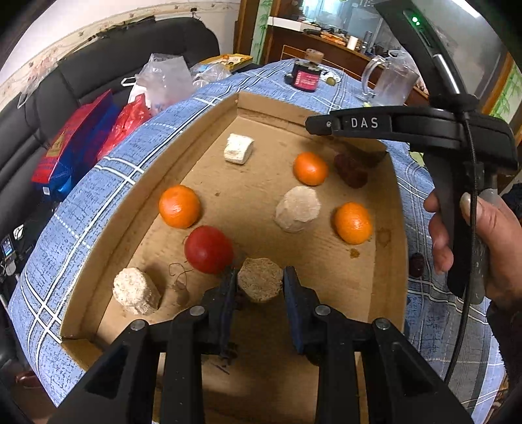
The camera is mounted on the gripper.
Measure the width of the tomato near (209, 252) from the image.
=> about 3.0 cm
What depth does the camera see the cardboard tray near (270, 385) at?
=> about 9.8 cm
